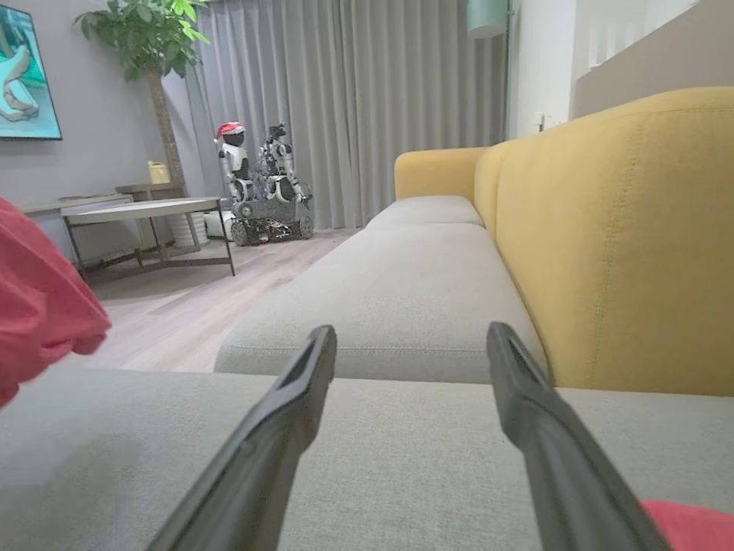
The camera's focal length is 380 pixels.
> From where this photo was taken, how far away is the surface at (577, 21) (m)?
1.44 m
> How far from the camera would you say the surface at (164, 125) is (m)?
3.34 m
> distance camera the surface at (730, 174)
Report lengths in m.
0.37 m
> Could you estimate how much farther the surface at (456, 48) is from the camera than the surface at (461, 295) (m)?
2.66 m
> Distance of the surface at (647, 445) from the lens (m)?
0.27 m
